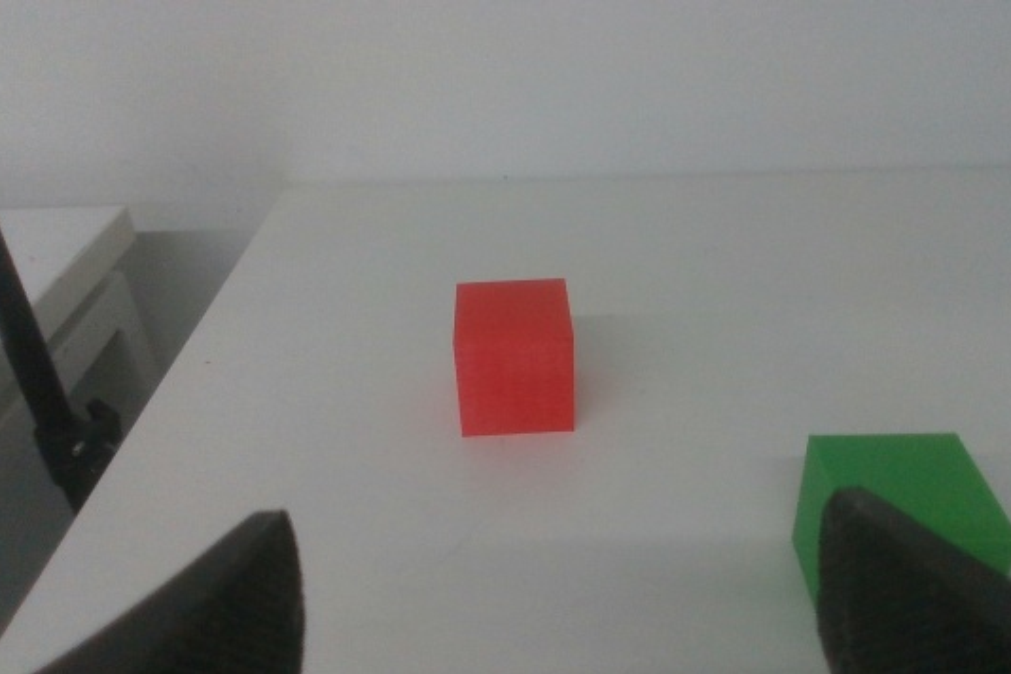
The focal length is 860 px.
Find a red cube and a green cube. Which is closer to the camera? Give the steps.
Red cube: pixel (514, 356), depth: about 35.7 cm
Green cube: pixel (915, 470), depth: about 29.0 cm
Compare the depths: 29.0 < 35.7
Closer: green cube
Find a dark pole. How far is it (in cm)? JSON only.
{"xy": [12, 301], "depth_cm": 43.3}
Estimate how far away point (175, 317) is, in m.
0.710
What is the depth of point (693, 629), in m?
0.293
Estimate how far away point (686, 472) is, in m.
0.362
